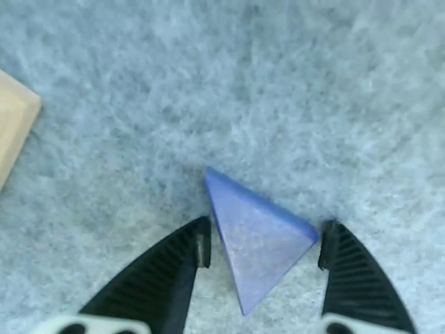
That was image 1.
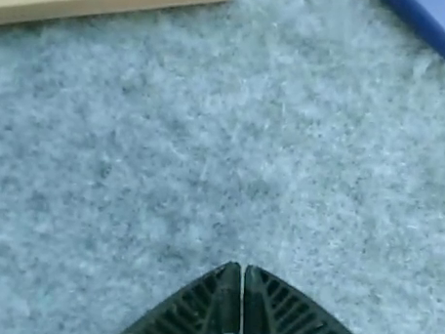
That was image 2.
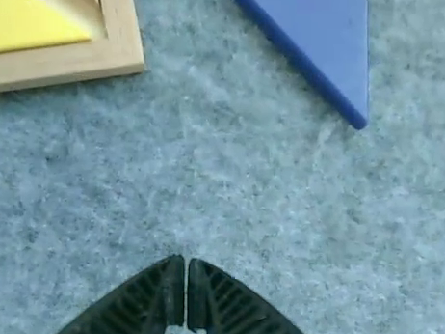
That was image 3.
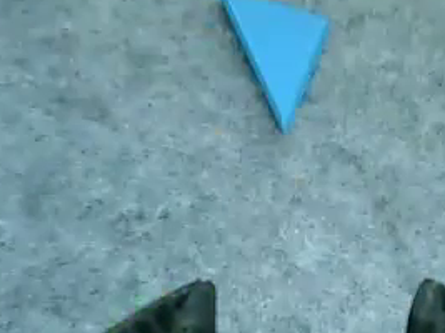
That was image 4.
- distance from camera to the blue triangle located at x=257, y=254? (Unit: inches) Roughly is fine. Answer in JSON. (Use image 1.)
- {"value_in": 4}
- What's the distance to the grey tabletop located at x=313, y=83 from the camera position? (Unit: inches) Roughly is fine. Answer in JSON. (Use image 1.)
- {"value_in": 4}
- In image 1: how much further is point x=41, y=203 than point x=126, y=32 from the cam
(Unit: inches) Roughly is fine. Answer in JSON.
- {"value_in": 1}
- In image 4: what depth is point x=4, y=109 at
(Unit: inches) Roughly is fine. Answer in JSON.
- {"value_in": 9}
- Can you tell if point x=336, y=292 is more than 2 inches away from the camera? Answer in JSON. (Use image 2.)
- {"value": true}
